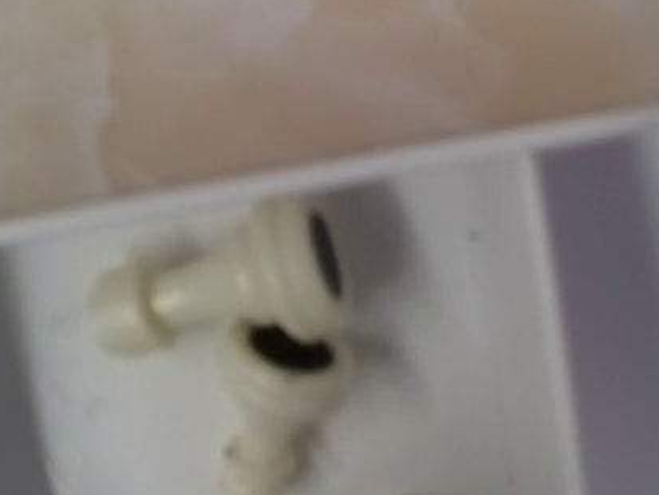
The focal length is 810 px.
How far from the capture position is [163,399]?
102mm

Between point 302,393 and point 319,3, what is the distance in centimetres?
4.6

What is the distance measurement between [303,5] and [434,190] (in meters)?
0.028

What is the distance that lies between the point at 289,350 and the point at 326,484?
21 mm

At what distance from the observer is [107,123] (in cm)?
9.9

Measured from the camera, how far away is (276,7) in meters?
0.096

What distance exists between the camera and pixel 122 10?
0.097 metres

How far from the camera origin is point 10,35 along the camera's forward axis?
0.319 ft

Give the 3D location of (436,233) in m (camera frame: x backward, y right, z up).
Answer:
(-0.099, 0.013, 0.002)

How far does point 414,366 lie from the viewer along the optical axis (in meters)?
0.101

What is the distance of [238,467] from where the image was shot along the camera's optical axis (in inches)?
3.98

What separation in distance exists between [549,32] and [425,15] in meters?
0.016

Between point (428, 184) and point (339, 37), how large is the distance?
0.021m

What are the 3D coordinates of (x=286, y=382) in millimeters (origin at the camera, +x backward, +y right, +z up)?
(-92, -5, -15)

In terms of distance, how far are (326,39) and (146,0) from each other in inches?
0.90

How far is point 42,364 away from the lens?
0.333 ft

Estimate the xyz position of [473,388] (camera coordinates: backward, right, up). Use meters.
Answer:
(-0.101, 0.018, -0.018)

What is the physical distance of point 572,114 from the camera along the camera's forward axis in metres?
0.098
